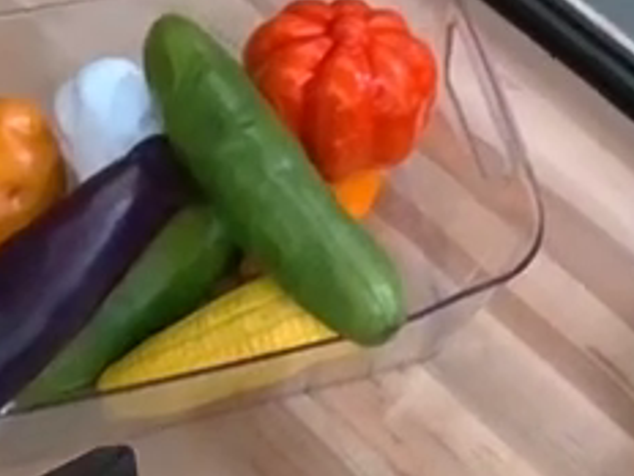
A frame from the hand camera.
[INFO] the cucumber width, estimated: 0.038 m
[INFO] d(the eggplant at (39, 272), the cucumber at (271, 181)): 0.090 m
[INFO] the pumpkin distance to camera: 0.355 m
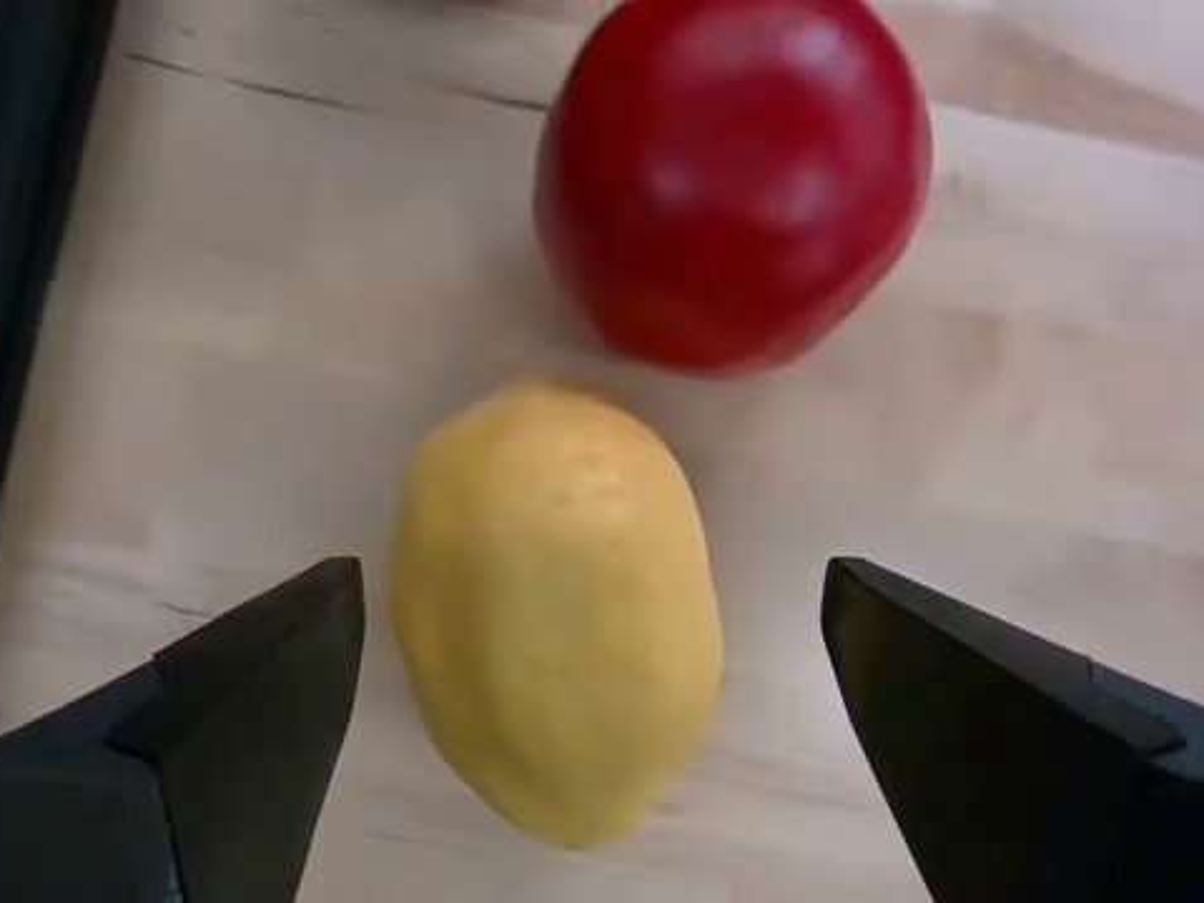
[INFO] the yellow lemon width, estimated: 0.054 m
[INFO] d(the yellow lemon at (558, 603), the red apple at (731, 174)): 0.071 m
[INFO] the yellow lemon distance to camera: 0.126 m
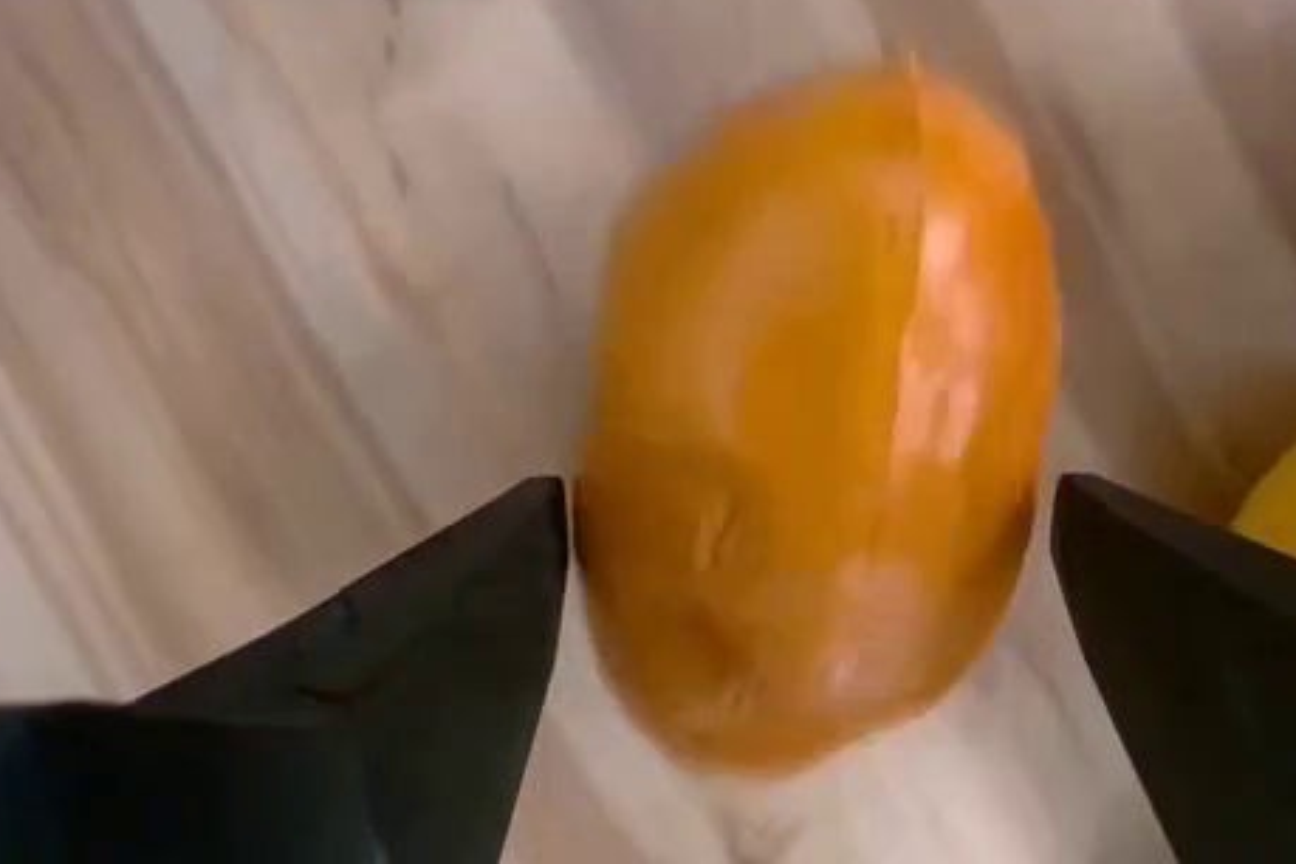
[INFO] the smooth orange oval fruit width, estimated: 0.051 m
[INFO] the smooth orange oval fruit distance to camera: 0.091 m
